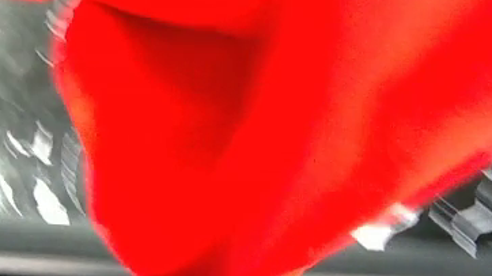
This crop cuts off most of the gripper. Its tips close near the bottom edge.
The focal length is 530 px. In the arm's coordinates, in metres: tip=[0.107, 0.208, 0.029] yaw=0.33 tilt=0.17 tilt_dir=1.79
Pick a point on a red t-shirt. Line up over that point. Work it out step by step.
Red t-shirt: pixel (276, 97)
Spot straight below the gripper: (192, 207)
Gap right in the picture ≈ 0.020 m
Gap up in the picture ≈ 0.049 m
Picture right, in the arm's axes = (cos(yaw), sin(yaw)) = (cos(0.33), sin(0.33)) = (0.946, 0.324)
Picture up, in the arm's axes = (-sin(yaw), cos(yaw)) = (-0.324, 0.946)
Move = gap right * picture right + gap up * picture up = 0.020 * (0.946, 0.324) + 0.049 * (-0.324, 0.946) = (0.003, 0.053) m
Target = tip + move = (0.107, 0.208) + (0.003, 0.053) = (0.110, 0.261) m
Distance to move = sqrt(0.003^2 + 0.053^2) = 0.053 m
Lined up before the move (within 0.02 m)? 0.053 >= 0.02, so no
